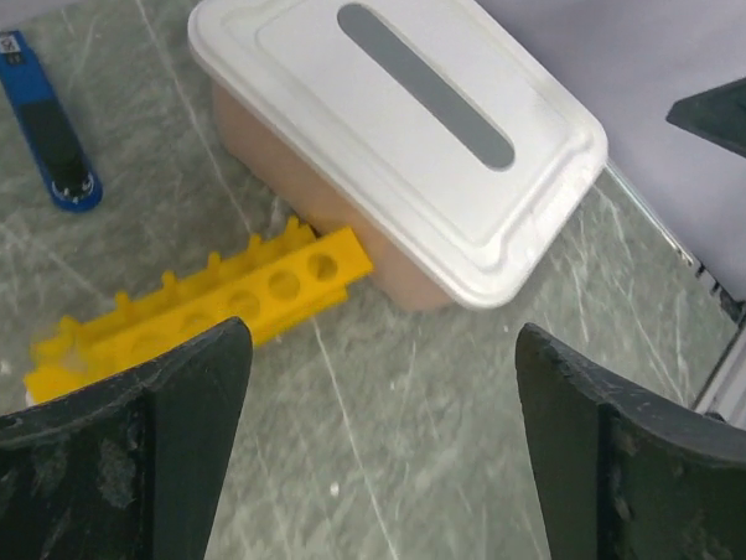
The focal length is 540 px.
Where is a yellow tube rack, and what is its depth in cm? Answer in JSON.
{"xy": [272, 286], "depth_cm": 38.0}
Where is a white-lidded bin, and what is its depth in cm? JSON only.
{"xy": [395, 117], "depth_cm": 37.5}
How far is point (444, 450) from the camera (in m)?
0.47
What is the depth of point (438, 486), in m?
0.46
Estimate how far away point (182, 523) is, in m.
0.10
